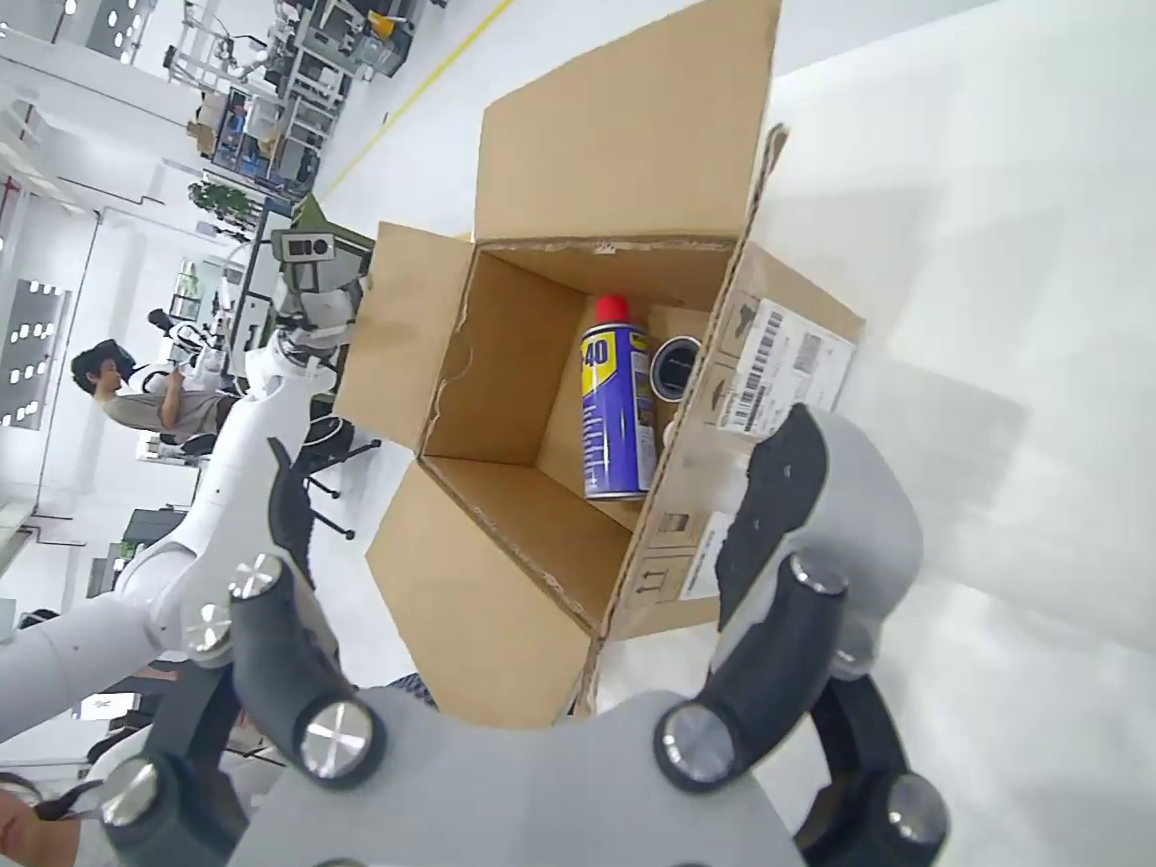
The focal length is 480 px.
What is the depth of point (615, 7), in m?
1.807
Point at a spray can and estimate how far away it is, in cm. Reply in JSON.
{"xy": [619, 418], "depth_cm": 42.7}
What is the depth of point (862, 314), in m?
0.333
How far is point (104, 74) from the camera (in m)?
4.358
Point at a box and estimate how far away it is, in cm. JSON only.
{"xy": [619, 172], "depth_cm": 29.3}
